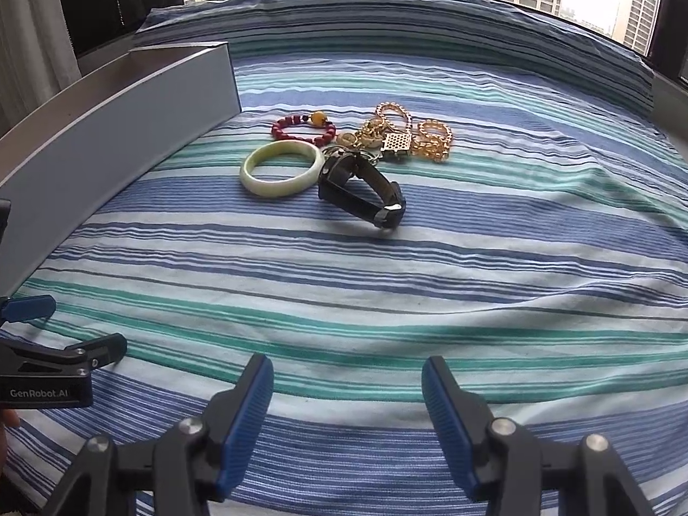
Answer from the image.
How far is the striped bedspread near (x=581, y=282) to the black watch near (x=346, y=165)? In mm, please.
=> around 212mm
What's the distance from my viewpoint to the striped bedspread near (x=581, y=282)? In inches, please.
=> around 8.5in
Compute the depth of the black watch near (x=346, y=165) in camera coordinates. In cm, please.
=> around 25.7cm
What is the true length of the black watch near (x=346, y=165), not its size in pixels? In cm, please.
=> around 7.0cm
